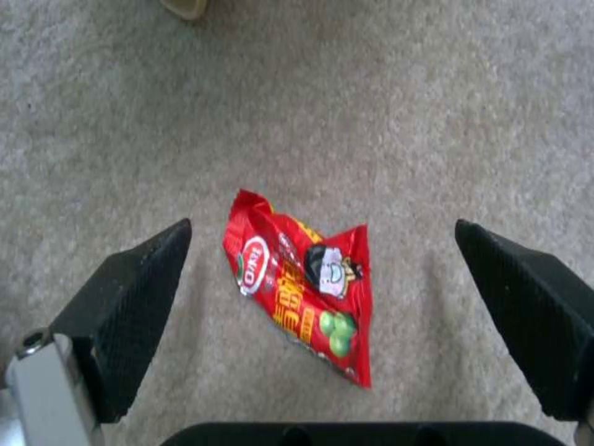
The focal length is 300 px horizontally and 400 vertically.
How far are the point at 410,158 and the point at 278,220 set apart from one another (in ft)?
0.244

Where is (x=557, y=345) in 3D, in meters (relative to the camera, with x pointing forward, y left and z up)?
(0.071, -0.063, -0.022)

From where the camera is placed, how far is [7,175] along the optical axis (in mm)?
147

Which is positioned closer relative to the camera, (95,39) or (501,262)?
(501,262)

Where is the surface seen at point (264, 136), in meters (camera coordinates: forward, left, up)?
(0.156, 0.017, 0.034)

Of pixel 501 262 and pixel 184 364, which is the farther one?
pixel 184 364

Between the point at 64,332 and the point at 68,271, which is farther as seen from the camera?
the point at 68,271

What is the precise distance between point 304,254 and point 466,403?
3.49 inches

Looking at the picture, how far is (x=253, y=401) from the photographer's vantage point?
131mm

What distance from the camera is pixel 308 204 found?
0.489ft

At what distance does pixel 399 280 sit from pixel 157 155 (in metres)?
0.129

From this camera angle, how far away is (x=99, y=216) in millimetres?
145

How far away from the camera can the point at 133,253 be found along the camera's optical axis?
3.57 inches

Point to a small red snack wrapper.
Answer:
[304, 285]

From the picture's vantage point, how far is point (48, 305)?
13.7cm

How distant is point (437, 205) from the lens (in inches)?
5.93

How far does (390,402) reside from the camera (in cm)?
13.2

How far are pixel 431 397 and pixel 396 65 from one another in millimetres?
129
